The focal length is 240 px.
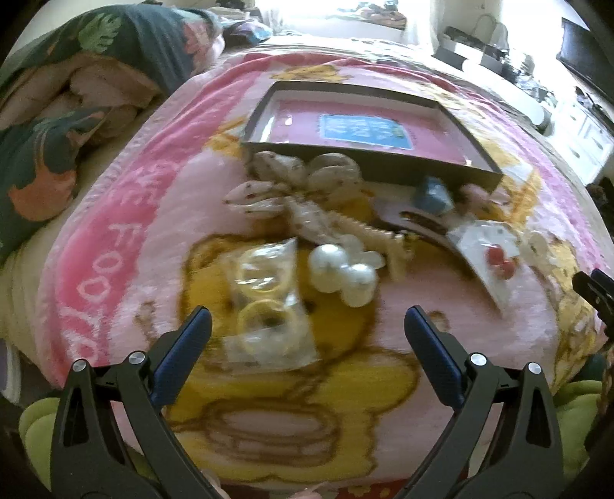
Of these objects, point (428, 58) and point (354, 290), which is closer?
point (354, 290)

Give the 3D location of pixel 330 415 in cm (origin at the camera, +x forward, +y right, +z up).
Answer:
(11.6, 1.5, -10.4)

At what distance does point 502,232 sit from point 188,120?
476 mm

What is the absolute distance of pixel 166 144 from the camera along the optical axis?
0.288 m

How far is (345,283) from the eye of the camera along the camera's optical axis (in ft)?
0.448

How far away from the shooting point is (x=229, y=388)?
0.121m

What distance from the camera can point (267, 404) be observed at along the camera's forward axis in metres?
0.119

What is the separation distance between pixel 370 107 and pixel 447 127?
0.461 ft

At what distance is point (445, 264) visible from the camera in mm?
164

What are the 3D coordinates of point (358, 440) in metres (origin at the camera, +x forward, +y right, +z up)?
(0.109, 0.033, -0.124)

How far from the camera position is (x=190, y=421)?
4.40 inches

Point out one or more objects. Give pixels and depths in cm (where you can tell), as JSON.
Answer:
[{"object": "floral quilt", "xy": [76, 96]}, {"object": "shallow dark box", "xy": [368, 162], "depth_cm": 21.0}, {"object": "cream bow", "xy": [307, 172], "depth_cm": 19.2}]

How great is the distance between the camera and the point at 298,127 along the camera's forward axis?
29.4cm

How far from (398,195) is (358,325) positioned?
14.0 centimetres

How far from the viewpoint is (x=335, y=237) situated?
0.158 metres

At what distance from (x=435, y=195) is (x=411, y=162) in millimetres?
44

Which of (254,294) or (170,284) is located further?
(170,284)
